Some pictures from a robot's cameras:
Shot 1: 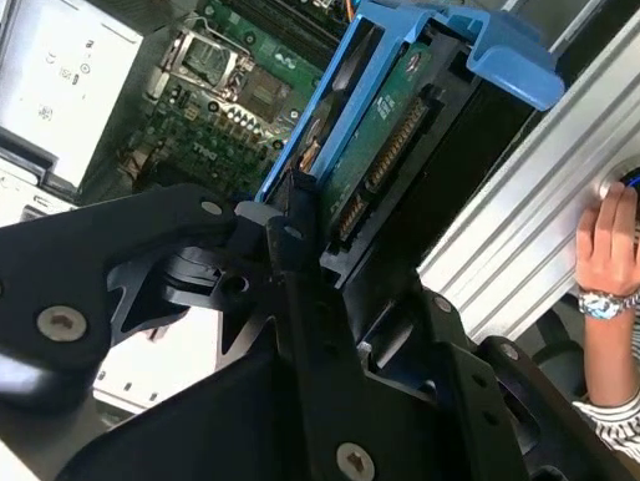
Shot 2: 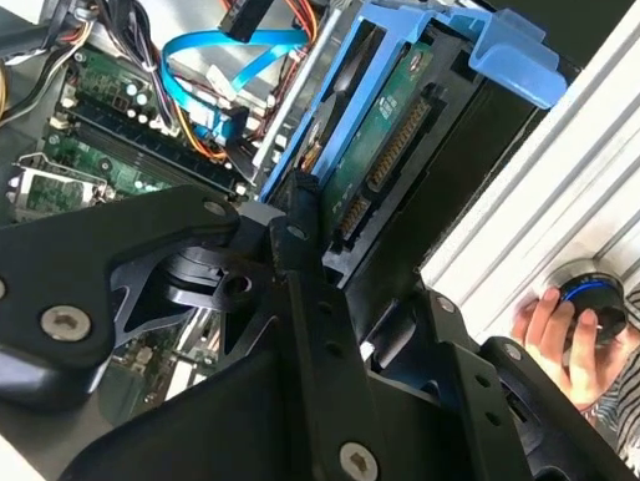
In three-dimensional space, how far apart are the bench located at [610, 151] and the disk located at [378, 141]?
approximately 376 mm
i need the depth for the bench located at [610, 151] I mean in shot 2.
approximately 419 mm
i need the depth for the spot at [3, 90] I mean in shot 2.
approximately 346 mm
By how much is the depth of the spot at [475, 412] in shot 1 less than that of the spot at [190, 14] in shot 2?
279 mm
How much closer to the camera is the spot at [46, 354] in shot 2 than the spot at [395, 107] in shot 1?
65 mm
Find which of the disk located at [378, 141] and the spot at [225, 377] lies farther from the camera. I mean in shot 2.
the disk located at [378, 141]
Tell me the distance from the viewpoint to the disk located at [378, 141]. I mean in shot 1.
approximately 127 mm
